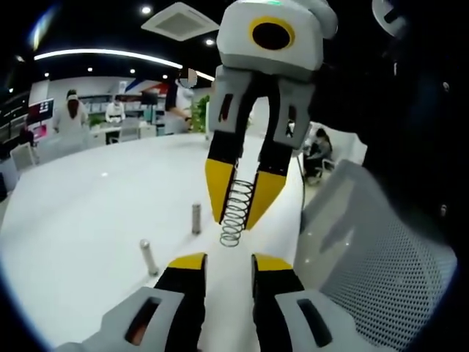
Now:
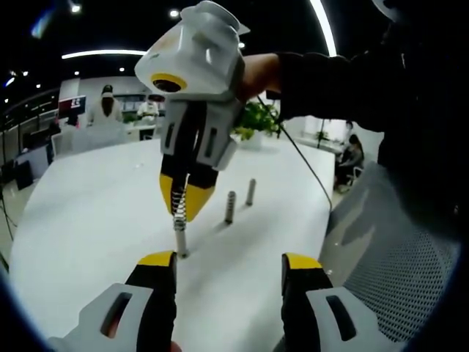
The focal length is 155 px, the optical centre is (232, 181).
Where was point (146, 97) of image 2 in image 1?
[113, 98]
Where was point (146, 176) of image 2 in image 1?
[111, 185]
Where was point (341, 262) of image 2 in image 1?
[319, 264]
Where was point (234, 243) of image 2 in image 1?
hidden
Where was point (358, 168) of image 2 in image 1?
[327, 160]
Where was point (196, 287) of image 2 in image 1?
hidden
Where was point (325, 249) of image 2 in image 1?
[299, 252]
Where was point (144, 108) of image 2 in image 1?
[111, 109]
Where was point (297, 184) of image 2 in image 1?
hidden
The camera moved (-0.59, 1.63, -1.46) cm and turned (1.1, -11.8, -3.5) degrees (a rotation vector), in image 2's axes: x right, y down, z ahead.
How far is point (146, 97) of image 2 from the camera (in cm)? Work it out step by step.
Match in image 1: (113, 98)
Lens distortion: too large to triangulate
Depth by eye ≈ 352.3 cm
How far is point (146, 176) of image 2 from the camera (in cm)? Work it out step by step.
Match in image 1: (111, 185)
Lens distortion: too large to triangulate
Depth by eye ≈ 42.0 cm
